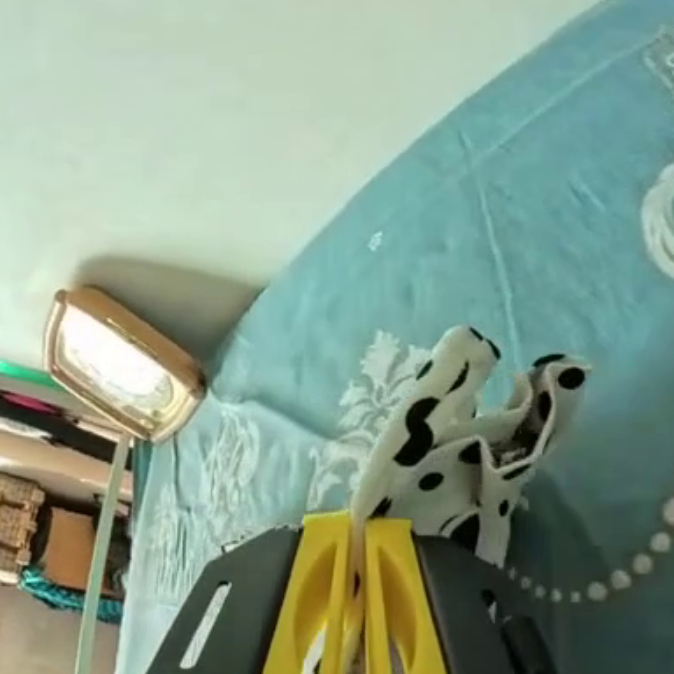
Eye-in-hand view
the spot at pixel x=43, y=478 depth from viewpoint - 106.1 in
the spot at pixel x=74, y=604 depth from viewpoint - 106.6 in
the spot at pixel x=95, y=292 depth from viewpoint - 44.1 in
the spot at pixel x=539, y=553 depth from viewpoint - 11.9 in
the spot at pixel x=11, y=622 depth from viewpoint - 110.7 in
